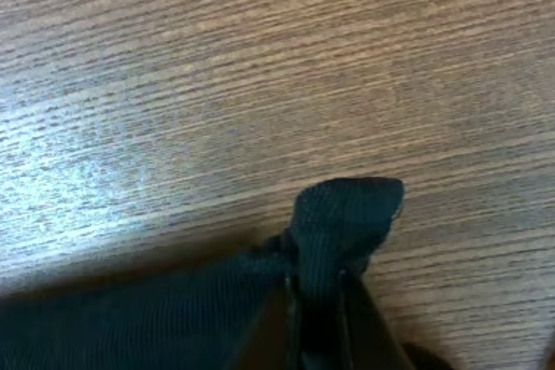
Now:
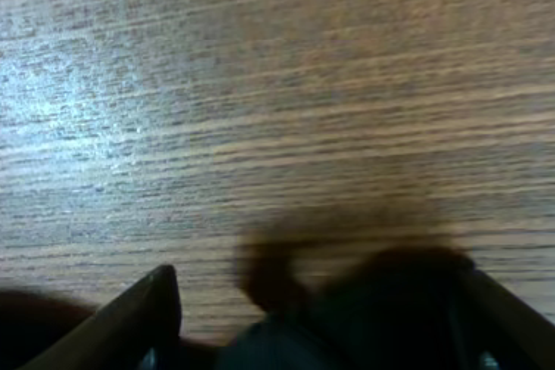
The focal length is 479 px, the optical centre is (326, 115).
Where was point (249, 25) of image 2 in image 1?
[268, 123]
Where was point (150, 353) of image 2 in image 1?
on the gripper
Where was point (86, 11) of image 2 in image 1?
[149, 122]
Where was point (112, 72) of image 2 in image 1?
[171, 164]
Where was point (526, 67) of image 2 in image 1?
[456, 136]
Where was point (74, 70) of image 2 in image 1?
[142, 164]
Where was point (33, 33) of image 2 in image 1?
[110, 140]
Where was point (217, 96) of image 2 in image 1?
[248, 174]
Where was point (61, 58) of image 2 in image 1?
[132, 156]
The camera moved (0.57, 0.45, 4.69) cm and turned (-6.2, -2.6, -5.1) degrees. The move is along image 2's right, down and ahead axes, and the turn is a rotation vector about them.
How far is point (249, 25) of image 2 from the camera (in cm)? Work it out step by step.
Match in image 1: (268, 123)
Lens distortion: small
Corrected for the turn = (268, 123) rotated by (6.2, 2.6, 5.1) degrees = (292, 67)
Parallax in x = 292 - 249 = 43 px
Pixels from centre = 292 - 326 = -34 px
Depth = (focal length × move right - pixels from centre × move ahead) / parallax = (479 × 0.57 - (-34) × 4.69) / 43 = (273.03 - (-159.46)) / 43 = 432.49 / 43 = 10.1 cm
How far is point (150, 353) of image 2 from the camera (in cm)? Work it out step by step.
Match in image 1: it moves with the camera, so can't triangulate
Depth by eye ≈ 7.9 cm
